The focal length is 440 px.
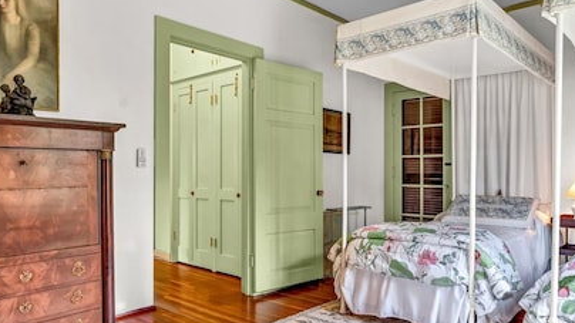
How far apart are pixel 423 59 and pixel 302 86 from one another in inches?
46.0

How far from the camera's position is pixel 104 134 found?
8.41 ft

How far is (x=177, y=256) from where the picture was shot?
17.7 ft

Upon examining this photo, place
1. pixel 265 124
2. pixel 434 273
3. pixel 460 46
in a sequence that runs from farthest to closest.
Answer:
pixel 265 124 → pixel 460 46 → pixel 434 273

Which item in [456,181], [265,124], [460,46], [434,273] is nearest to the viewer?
[434,273]

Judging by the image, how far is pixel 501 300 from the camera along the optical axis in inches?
111

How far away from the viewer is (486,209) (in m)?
4.05

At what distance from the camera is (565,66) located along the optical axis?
13.6ft

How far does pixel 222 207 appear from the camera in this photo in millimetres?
4829

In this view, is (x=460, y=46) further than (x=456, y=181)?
No

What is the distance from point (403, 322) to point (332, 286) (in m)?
1.20

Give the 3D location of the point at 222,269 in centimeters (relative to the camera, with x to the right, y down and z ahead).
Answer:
(-68, 117, 477)

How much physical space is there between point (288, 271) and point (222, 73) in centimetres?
228

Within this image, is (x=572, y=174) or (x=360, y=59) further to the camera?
(x=572, y=174)

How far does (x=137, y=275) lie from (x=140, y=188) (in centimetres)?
66

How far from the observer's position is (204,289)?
4.14m

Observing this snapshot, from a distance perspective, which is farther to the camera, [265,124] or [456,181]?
[456,181]

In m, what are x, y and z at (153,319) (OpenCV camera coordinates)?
(-0.98, 1.17, 3.30)

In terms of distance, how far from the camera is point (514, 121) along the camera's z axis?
433cm

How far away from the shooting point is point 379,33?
10.1 feet

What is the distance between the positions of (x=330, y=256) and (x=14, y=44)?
8.59ft

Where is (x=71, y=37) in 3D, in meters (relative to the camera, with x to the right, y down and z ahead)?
(-1.44, -0.83, 3.11)

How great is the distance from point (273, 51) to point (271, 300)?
2.34m
